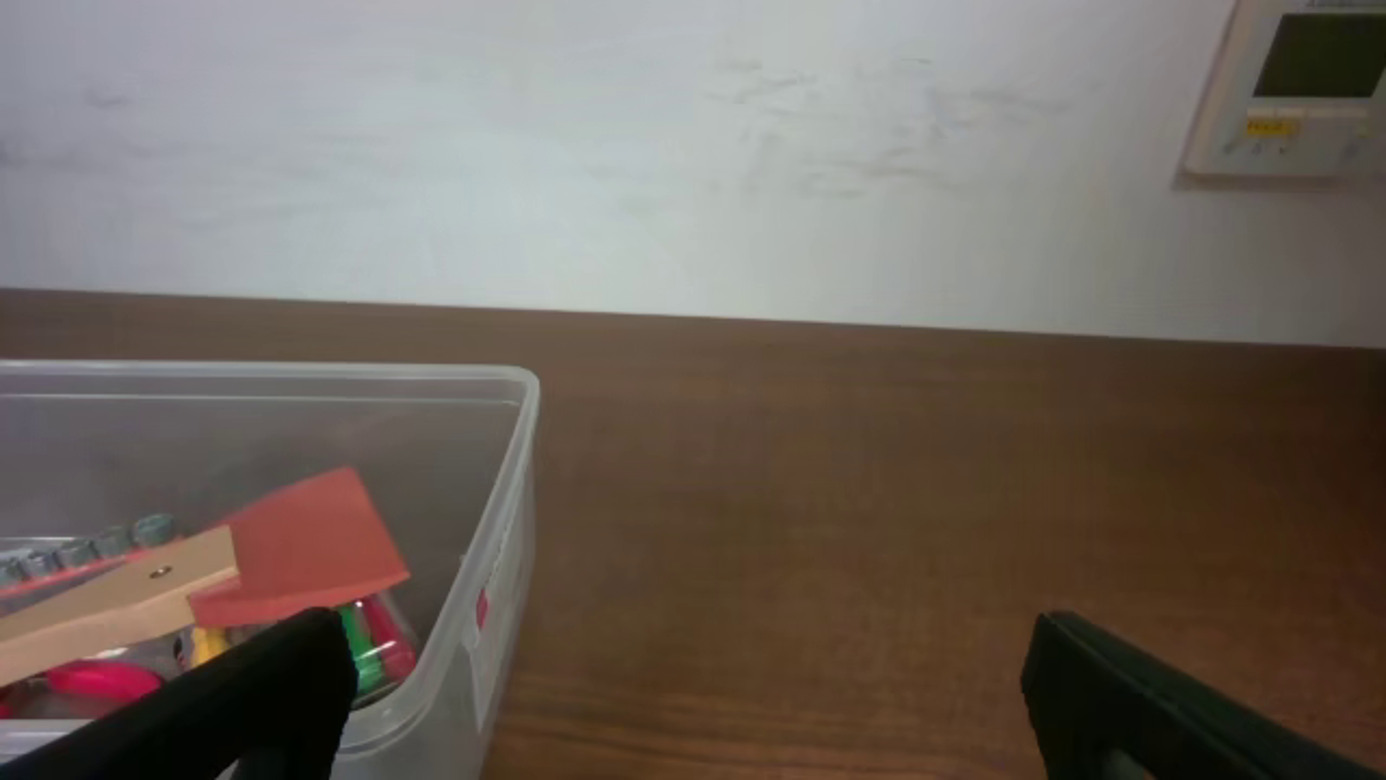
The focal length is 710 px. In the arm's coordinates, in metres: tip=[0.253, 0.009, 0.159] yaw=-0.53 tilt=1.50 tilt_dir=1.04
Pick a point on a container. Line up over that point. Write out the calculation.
Container: pixel (137, 440)
Where the gripper would land: below the image
Offset right in the image ≈ -0.262 m
Offset up in the image ≈ 0.212 m
Image right, in the arm's axes = (cos(yaw), sin(yaw)) = (cos(-0.53), sin(-0.53)) = (0.863, -0.506)
Image up, in the arm's axes = (-sin(yaw), cos(yaw)) = (0.506, 0.863)
Move = offset right × image right + offset up × image up = -0.262 × (0.863, -0.506) + 0.212 × (0.506, 0.863) = (-0.119, 0.316) m
Target = tip + move = (0.253, 0.009) + (-0.119, 0.316) = (0.134, 0.325) m
Distance to move = √((-0.119)² + 0.316²) = 0.338 m
Already lined up (within 0.02 m)? 0.338 ≥ 0.02, so no
